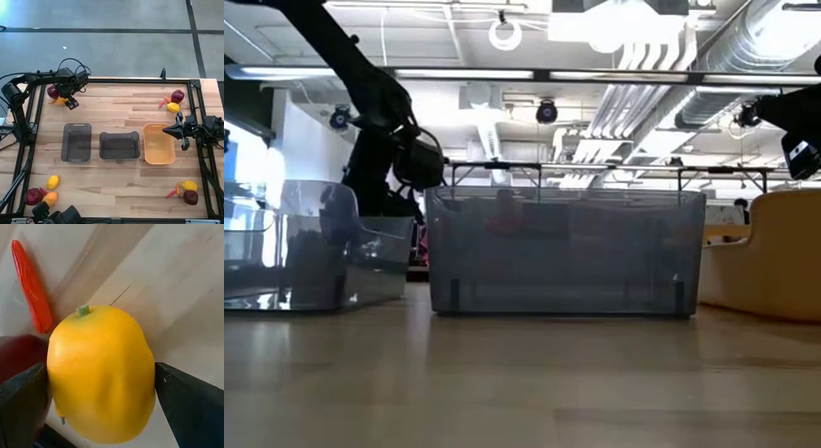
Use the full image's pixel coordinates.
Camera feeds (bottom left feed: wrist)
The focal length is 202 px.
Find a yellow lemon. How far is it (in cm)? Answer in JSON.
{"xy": [101, 373], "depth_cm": 8.1}
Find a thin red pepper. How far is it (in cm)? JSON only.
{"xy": [32, 286], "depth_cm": 11.8}
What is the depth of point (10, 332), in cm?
15.6
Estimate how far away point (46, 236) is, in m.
0.11
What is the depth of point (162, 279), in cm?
10.1
